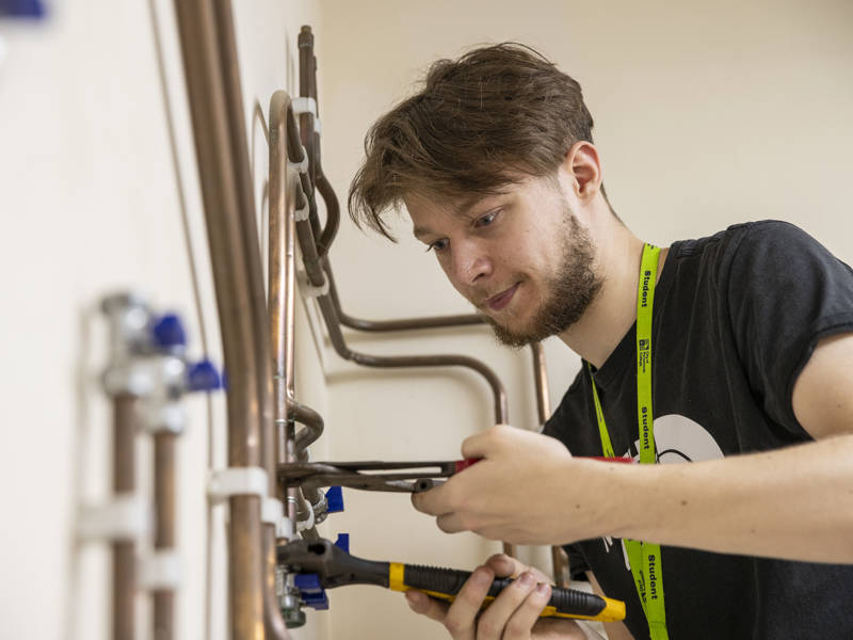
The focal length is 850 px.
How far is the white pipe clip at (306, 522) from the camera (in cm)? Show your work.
Edge pixels: (308, 502), (299, 531)
Physical size ≈ 3.2 cm
Size in the image = √((308 - 299)² + (531 - 502)²) = 30 px
Distance = focal length × physical size / size in the image = 850 × 3.2 / 30 = 90.7 cm
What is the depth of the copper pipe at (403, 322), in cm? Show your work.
Edge pixels: (324, 269), (483, 324)
Physical size ≈ 30.6 cm
Size in the image = √((483 - 324)² + (324 - 269)²) = 168 px
Distance = focal length × physical size / size in the image = 850 × 30.6 / 168 = 154.8 cm
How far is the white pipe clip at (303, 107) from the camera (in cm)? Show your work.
Edge pixels: (291, 106), (317, 106)
Physical size ≈ 3.6 cm
Size in the image = 317 - 291 = 26 px
Distance = focal length × physical size / size in the image = 850 × 3.6 / 26 = 117.7 cm
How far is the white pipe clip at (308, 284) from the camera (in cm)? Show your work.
Edge pixels: (297, 284), (329, 284)
Physical size ≈ 4.8 cm
Size in the image = 329 - 297 = 32 px
Distance = focal length × physical size / size in the image = 850 × 4.8 / 32 = 127.5 cm
